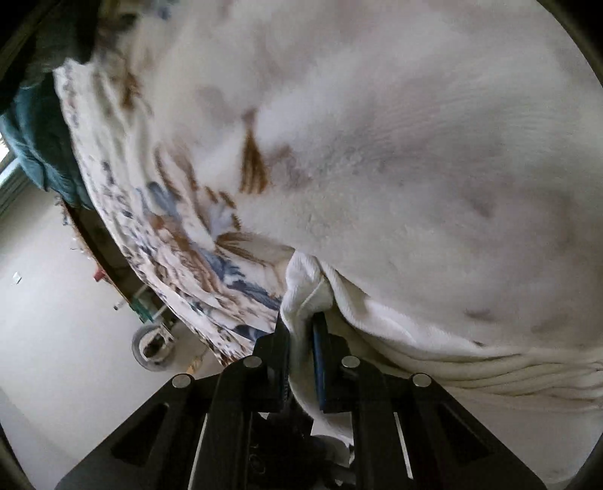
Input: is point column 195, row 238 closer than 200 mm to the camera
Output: Yep.
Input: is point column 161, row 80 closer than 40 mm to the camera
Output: Nope.
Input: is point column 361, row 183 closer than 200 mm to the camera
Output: Yep.
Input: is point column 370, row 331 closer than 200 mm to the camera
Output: Yep.
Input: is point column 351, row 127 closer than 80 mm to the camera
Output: Yep.
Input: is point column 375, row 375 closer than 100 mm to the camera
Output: Yep.
